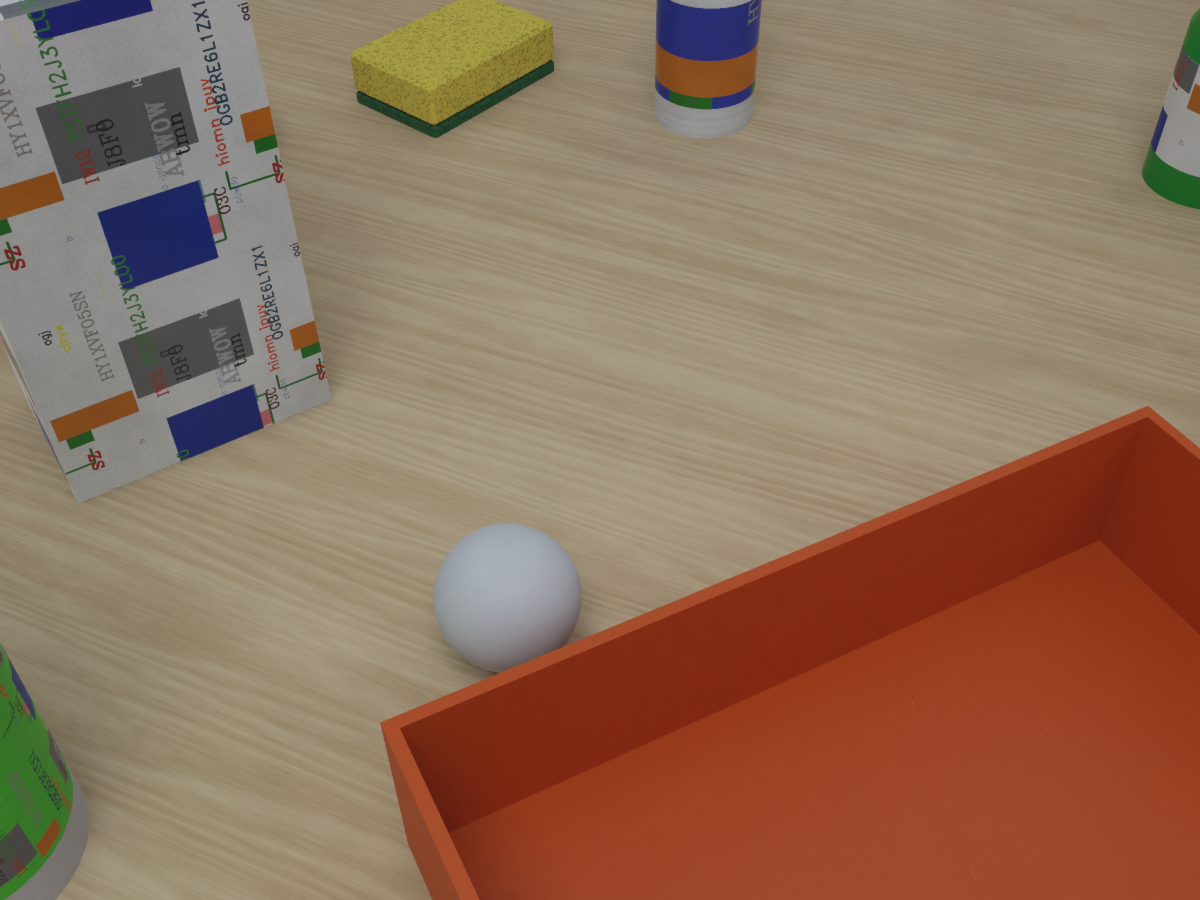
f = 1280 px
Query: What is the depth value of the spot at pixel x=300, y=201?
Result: 563 mm.
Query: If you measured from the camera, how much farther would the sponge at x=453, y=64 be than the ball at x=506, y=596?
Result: 243 mm.
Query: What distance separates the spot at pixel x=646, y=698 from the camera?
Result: 343 mm.
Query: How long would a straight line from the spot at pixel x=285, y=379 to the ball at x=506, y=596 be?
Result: 145 mm.
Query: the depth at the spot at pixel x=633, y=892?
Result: 327 mm.
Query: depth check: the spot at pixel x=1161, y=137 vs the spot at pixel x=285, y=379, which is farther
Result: The spot at pixel x=1161, y=137.
